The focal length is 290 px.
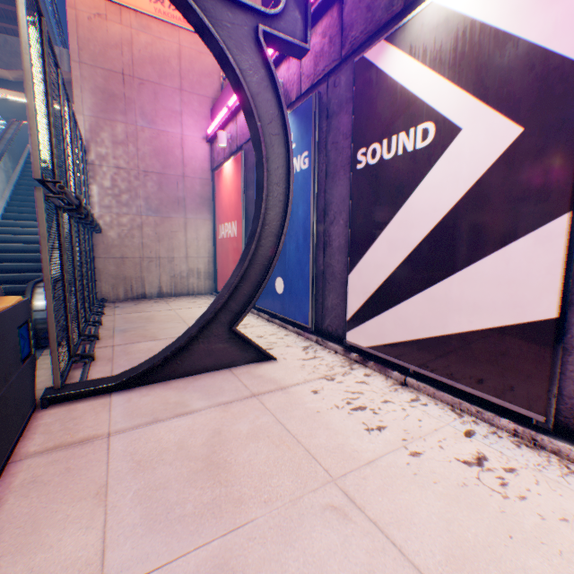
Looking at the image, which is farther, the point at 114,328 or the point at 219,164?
the point at 219,164

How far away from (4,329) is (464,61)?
5.07m

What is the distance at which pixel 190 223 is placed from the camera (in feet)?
36.2

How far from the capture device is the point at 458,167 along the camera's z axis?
3.07 m

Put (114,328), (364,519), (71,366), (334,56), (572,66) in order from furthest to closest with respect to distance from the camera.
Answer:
(114,328) > (334,56) > (71,366) > (572,66) > (364,519)

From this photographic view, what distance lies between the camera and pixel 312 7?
4965mm

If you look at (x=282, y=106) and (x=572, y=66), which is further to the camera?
(x=282, y=106)

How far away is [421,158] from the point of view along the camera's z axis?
343 cm

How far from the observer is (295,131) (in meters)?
5.75

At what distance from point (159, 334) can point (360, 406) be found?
177 inches

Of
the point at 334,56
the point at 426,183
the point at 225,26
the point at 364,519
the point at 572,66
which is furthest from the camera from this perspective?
the point at 334,56

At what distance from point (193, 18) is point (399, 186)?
3380 mm

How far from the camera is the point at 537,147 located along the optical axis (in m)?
2.49

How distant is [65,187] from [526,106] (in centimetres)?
467

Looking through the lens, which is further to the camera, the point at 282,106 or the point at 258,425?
the point at 282,106

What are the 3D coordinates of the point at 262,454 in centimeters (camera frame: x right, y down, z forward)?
(-21, 146, 250)

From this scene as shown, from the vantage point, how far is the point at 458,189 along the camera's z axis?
3.08 meters

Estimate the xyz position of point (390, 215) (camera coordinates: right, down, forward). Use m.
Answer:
(1.40, -0.96, 3.87)

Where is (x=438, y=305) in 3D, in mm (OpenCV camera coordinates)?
(1769, 215, 3359)

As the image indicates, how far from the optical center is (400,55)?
360cm

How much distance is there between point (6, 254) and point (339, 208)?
28.4ft

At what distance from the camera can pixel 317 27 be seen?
5145 millimetres

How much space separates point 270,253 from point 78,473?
3294 millimetres
